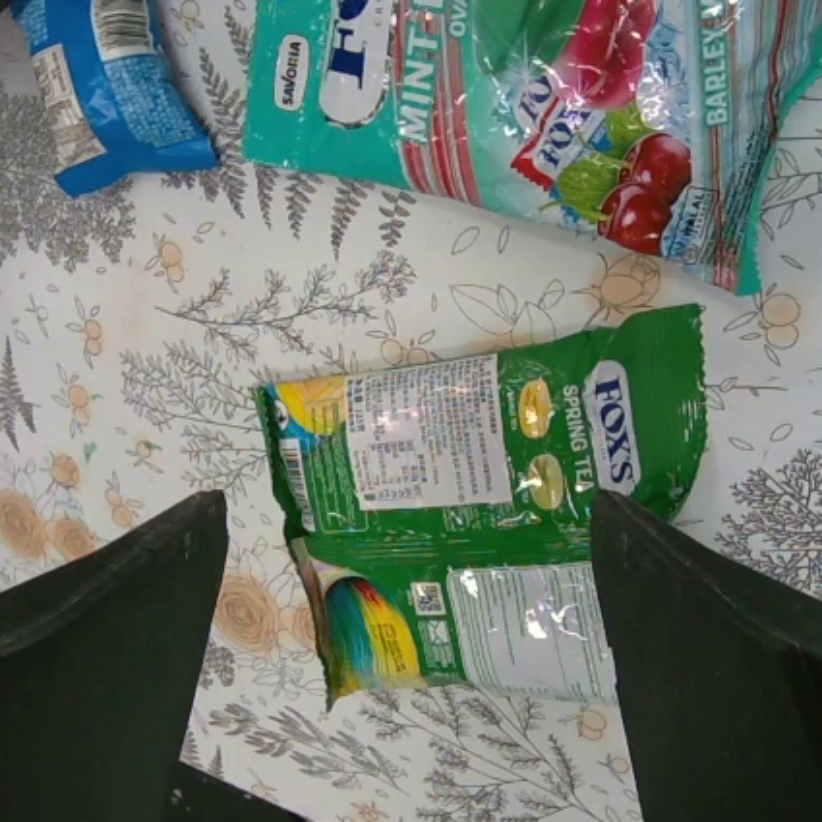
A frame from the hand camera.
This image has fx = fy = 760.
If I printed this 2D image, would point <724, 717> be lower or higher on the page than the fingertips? lower
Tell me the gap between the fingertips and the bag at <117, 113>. about 20.5 centimeters
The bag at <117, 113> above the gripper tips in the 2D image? yes
